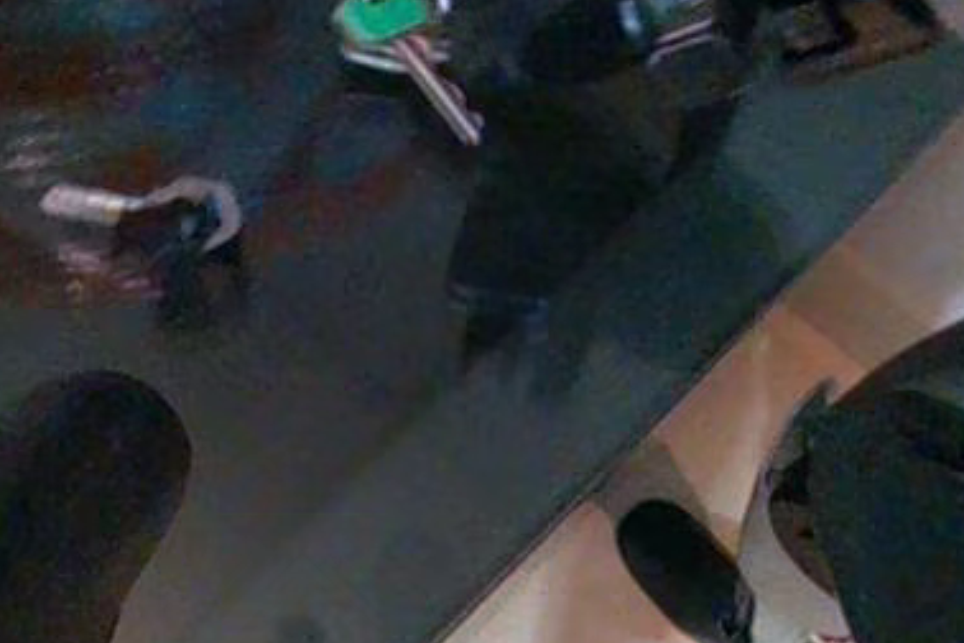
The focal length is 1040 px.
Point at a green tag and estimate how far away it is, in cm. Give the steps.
Pixel: (388, 16)
Opposite edges: (335, 14), (432, 14)
Apparent size = 432 - 335 = 97 px
Real size ≈ 2.4 cm
Depth = focal length * real size / apparent size = 1040 * 2.4 / 97 = 25.7 cm
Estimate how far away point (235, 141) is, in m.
0.256
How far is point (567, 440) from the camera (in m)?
0.237
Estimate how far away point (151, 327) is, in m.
0.242
